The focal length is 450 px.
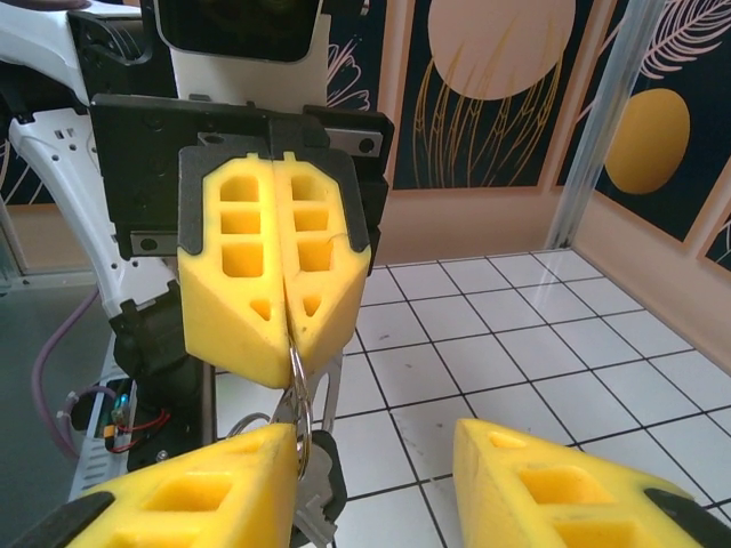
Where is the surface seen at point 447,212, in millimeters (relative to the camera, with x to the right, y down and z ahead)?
(159, -127, 873)

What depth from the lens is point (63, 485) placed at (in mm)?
434

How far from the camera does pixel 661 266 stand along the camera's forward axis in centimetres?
77.0

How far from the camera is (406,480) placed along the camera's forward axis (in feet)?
1.538

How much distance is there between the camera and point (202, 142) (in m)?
0.137

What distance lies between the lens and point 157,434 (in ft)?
1.579

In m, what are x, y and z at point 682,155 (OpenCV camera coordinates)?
(0.510, -0.198, 0.718)

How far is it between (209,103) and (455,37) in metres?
0.667

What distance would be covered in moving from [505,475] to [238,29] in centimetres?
13.0

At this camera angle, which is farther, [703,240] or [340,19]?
[703,240]

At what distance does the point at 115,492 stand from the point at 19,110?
0.453m

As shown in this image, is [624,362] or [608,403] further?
[624,362]

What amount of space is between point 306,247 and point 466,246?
83.4cm

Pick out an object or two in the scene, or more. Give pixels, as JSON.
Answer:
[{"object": "keyring", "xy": [295, 364]}, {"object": "dark grey keys", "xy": [321, 496]}]

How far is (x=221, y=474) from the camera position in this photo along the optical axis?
0.231ft

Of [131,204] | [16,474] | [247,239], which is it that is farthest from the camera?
[16,474]

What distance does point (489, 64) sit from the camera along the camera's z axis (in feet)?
2.419

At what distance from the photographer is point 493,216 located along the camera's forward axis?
2.980 feet
